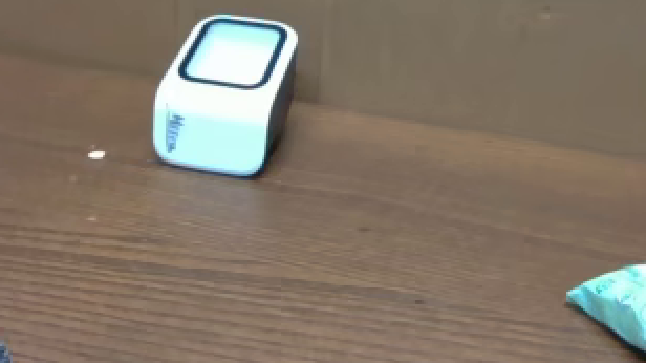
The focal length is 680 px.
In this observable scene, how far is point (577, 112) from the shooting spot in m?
0.60

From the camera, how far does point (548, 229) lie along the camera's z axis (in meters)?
0.49

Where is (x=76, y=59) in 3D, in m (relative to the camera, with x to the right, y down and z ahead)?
(-0.263, -0.131, 0.726)

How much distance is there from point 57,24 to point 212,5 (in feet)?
0.59

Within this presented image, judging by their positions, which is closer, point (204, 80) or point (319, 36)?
point (204, 80)

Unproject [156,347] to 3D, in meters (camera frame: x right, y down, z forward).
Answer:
(-0.086, 0.085, 0.362)

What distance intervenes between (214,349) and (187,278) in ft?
0.21

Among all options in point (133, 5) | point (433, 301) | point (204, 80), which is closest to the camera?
point (433, 301)

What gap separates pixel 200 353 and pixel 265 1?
38.2 cm

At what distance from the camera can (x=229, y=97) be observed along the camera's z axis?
506mm

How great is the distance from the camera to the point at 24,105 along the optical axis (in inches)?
24.08

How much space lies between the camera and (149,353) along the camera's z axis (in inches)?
14.07

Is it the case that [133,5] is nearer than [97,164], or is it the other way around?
[97,164]

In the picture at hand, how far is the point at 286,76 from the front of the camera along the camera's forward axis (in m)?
0.54

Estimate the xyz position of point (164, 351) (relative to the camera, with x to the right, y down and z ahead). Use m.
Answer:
(-0.081, 0.087, 0.360)

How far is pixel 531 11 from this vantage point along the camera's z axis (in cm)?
57.6

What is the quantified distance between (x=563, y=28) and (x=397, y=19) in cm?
14.6

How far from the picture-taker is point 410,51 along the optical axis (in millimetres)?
623

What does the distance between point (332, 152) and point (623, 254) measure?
238mm

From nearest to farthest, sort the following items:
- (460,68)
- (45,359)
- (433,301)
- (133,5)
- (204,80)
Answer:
(45,359) < (433,301) < (204,80) < (460,68) < (133,5)

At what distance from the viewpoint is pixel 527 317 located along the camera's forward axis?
0.40 meters

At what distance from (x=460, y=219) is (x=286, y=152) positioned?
0.16 metres

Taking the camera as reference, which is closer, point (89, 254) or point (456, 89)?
point (89, 254)
